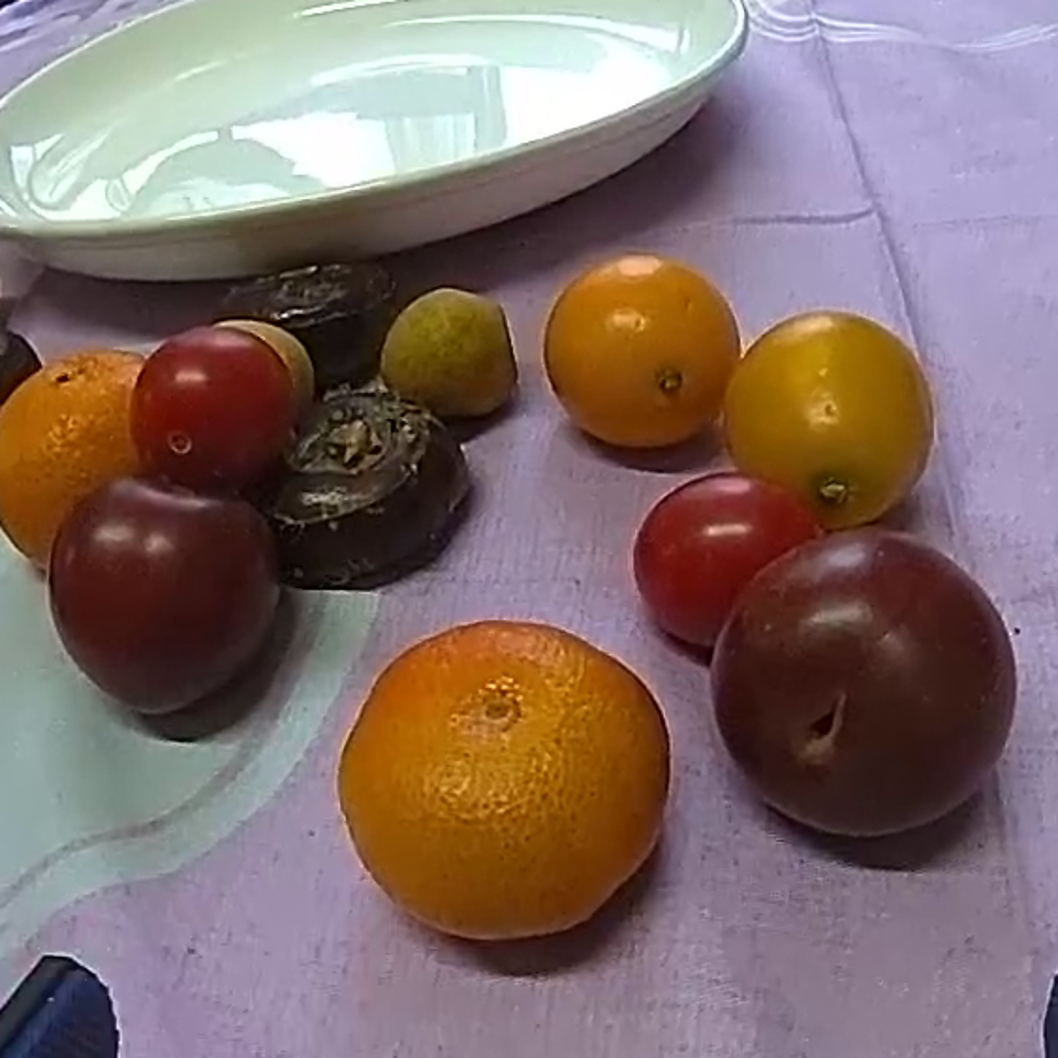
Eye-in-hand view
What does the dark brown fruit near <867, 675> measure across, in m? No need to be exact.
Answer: About 0.04 metres
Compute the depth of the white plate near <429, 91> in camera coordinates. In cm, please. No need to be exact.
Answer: About 36 centimetres
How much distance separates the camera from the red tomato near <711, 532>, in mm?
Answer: About 175 millimetres
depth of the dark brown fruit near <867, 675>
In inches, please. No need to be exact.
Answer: About 6 inches
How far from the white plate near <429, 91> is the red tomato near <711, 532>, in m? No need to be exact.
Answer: About 0.26 metres
